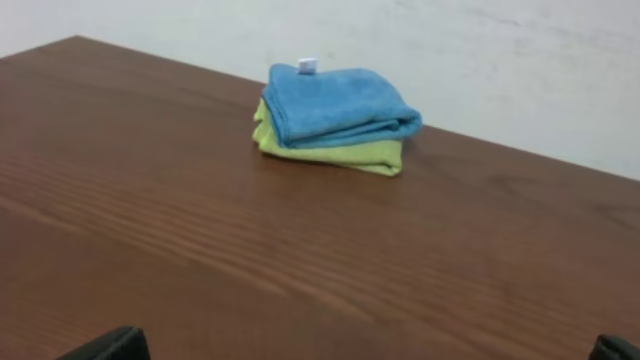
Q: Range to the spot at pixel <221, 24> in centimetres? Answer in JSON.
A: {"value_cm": 68.6}
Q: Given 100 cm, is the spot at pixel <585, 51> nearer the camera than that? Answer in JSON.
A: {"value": true}
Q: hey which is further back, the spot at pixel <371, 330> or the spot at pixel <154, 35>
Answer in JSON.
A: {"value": "spot at pixel <154, 35>"}
